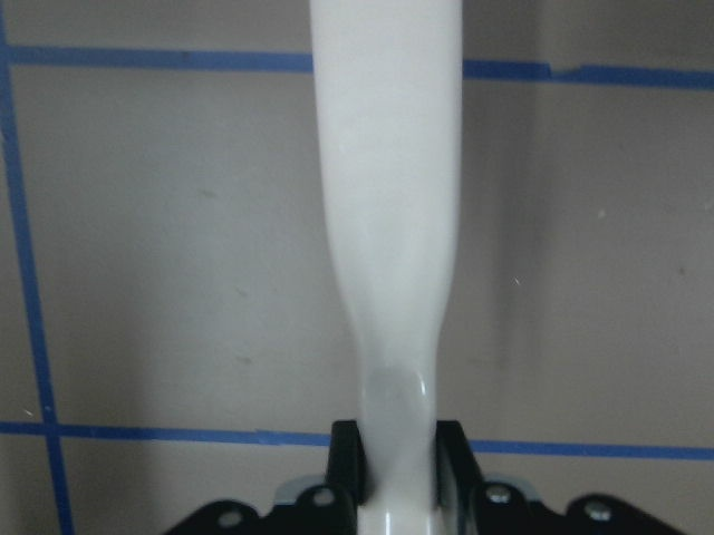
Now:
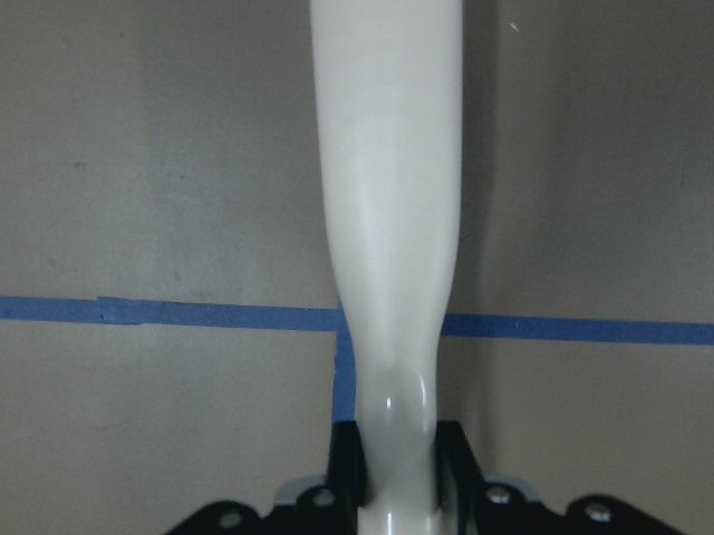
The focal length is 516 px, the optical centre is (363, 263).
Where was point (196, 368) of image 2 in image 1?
hidden
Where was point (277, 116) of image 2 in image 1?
hidden
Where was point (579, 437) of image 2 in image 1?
hidden
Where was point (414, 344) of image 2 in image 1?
moved
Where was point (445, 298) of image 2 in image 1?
moved
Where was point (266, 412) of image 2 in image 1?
hidden
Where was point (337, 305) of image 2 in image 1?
hidden
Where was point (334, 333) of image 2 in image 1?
hidden
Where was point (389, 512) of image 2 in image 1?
moved
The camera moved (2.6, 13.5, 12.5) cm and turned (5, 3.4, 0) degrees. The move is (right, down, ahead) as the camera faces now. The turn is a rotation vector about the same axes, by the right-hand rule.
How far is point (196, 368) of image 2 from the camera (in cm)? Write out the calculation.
Match in image 1: hidden, so can't triangulate
Depth ≈ 21.7 cm
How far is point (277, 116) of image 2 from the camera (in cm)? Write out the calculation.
Match in image 1: hidden, so can't triangulate
Depth ≈ 19.7 cm
